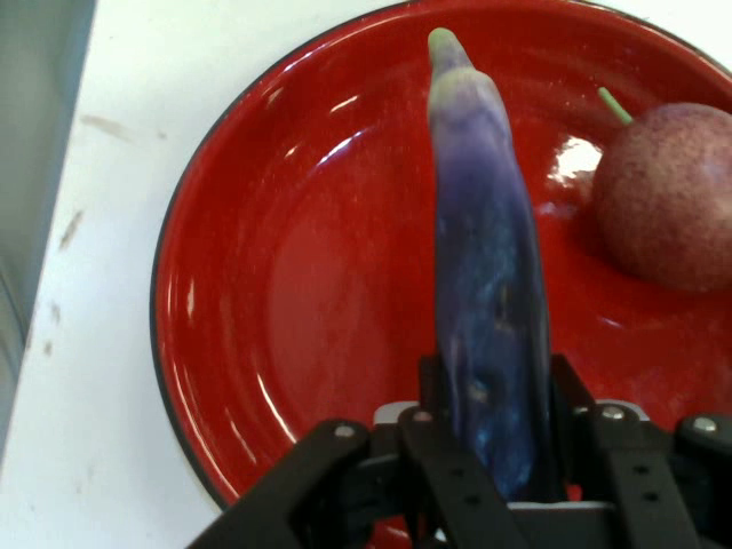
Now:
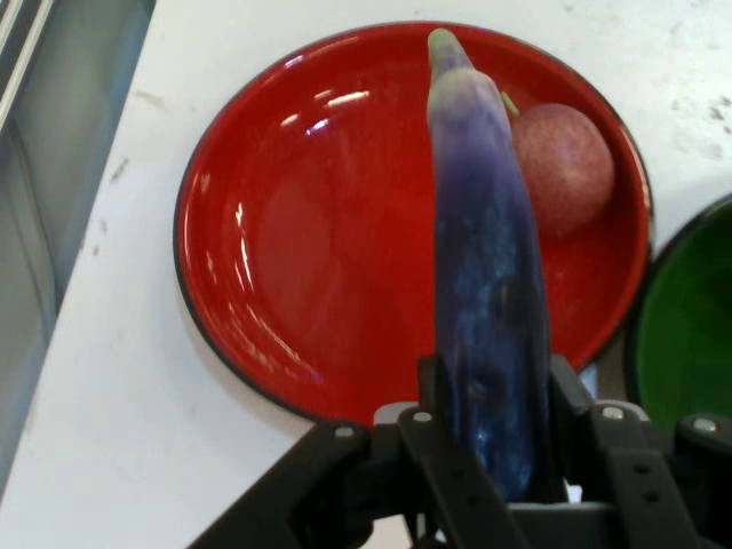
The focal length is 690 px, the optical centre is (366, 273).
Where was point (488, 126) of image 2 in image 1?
moved
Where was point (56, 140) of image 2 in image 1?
[4, 165]
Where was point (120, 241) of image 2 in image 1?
[77, 332]
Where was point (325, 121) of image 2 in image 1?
[346, 142]
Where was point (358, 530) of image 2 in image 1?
on the gripper
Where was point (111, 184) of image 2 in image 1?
[60, 251]
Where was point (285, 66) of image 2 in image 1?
[288, 71]
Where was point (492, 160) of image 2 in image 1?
moved
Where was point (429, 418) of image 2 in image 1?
on the gripper
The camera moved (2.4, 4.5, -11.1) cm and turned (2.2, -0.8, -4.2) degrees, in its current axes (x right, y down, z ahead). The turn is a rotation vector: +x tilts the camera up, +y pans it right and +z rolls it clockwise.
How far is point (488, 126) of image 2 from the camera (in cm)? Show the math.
In image 1: it moved, so can't triangulate
Depth by eye ≈ 17.5 cm
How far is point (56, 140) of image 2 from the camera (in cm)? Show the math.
In image 1: (4, 165)
Lens distortion: small
With the camera's turn undone = (4, 165) rotated by (-2.2, 0.8, 4.2) degrees = (26, 167)
Shift in x = 26 - 56 = -30 px
Pixels from centre = 26 - 366 = -340 px
Depth = (focal length × move right - pixels from centre × move ahead) / shift = (690 × 2.4 - (-340) × (-11.1)) / (-30) = (1656 - 3774) / (-30) = -2118 / (-30) = 70.6 cm
